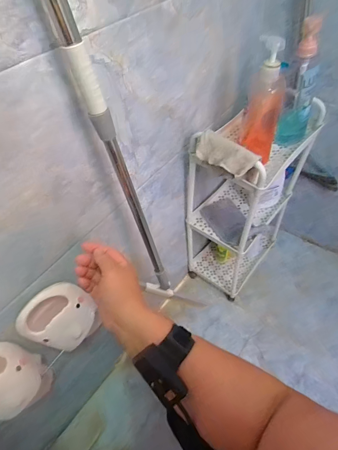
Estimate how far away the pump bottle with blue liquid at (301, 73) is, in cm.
65.2
